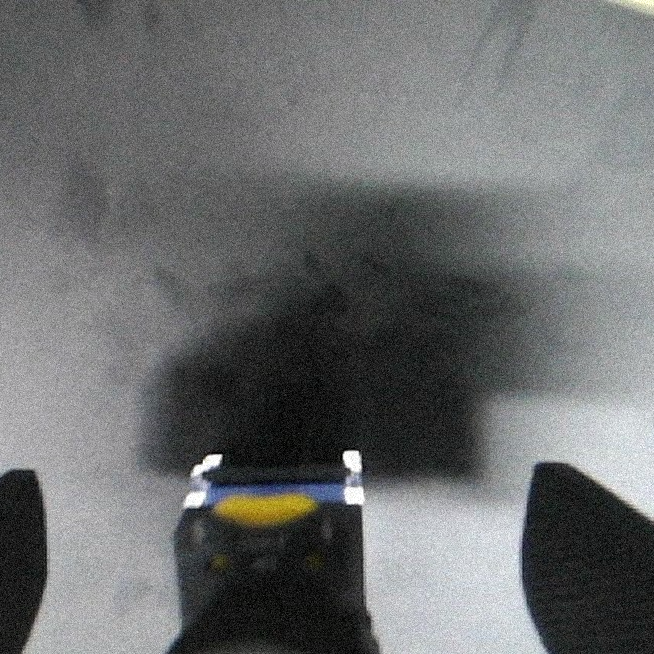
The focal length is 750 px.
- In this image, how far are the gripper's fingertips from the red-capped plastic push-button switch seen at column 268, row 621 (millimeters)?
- roughly 18 millimetres
